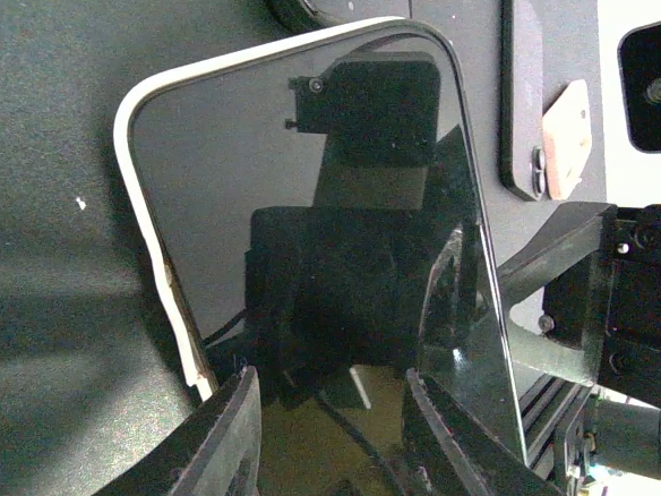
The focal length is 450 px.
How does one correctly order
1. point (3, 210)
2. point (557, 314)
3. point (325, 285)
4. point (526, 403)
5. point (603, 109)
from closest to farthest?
1. point (3, 210)
2. point (325, 285)
3. point (557, 314)
4. point (526, 403)
5. point (603, 109)

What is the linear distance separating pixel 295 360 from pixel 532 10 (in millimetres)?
347

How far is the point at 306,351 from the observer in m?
0.107

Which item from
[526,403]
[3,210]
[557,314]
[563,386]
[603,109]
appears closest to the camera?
[3,210]

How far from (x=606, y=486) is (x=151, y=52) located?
62.9cm

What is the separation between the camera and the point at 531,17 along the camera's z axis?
33.0 cm

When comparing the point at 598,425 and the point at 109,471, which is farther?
the point at 598,425

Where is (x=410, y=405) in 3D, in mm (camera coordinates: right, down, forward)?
(15, 30, 85)

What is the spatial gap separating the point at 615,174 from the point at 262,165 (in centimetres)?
71.9

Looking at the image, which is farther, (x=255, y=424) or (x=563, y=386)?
(x=563, y=386)

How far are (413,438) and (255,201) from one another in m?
0.062

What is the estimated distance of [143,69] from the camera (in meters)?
0.104

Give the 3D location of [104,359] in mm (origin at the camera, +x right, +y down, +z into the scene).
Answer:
(-49, 24, 96)

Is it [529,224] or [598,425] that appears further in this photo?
[598,425]

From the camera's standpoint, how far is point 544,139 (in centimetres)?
36.0

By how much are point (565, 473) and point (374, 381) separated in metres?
0.355

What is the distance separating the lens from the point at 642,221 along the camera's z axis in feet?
0.502

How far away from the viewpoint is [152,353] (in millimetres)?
105

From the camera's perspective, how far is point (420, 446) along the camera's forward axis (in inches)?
3.06

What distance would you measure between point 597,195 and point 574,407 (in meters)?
0.286

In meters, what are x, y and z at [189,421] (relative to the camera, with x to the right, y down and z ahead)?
(-0.022, 0.027, 0.069)

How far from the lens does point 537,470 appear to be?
332 millimetres

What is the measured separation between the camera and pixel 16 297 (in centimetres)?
8.4
